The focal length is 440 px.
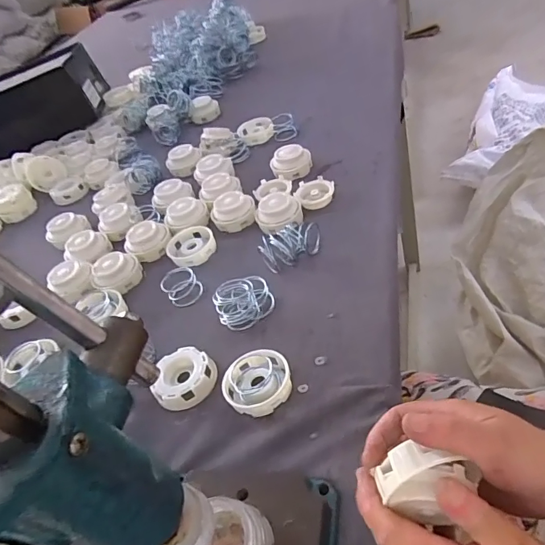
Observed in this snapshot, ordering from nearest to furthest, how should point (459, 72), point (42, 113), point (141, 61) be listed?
point (42, 113)
point (141, 61)
point (459, 72)

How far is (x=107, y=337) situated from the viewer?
246mm

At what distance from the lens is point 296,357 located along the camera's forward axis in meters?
0.451

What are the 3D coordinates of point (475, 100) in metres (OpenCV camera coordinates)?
(1.061, -0.889, 2.181)

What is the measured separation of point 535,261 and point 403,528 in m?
0.645

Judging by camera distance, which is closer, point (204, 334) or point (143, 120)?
point (204, 334)

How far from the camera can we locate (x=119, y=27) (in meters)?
1.696

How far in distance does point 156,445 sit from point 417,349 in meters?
1.063

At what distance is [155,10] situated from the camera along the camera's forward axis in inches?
73.35

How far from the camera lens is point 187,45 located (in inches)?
46.77

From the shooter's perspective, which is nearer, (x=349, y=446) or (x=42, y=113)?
(x=349, y=446)

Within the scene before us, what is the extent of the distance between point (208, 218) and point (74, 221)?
0.229 m

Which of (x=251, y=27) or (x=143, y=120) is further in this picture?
(x=251, y=27)

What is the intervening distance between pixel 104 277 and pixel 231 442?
312 mm

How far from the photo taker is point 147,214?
726 millimetres

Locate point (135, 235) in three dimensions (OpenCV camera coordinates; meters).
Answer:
(-0.190, -0.050, 0.652)

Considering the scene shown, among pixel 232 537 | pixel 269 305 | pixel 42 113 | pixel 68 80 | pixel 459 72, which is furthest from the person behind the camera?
pixel 459 72

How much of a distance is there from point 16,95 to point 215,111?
16.33 inches

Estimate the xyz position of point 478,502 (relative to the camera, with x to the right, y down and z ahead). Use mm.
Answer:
(109, 123, 215)

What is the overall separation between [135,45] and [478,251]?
1.351 metres

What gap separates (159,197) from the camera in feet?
2.388

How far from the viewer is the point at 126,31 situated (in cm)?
165.9

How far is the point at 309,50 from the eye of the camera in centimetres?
120.2
